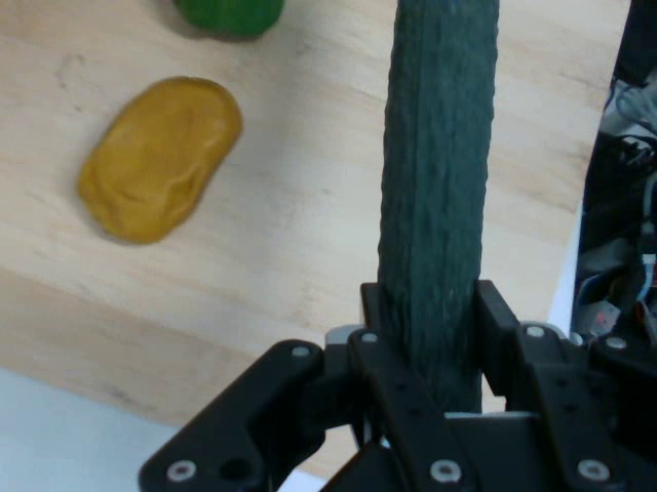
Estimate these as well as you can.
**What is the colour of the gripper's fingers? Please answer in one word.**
Black

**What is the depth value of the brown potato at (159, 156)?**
About 11.7 inches

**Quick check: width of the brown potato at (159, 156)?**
About 2.1 inches

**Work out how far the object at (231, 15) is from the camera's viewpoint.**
About 13.3 inches

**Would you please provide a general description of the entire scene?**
A black gripper holds a long, dark green cucumber above a light wooden surface. A yellowish-brown, potato-like object rests on the wood, and part of a green object is visible at the top edge. Dark items and cables appear in the background on the right.

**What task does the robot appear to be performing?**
Picking up or moving a vegetable

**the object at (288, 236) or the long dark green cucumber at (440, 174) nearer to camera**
The long dark green cucumber

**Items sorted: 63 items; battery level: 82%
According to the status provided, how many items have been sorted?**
63 items

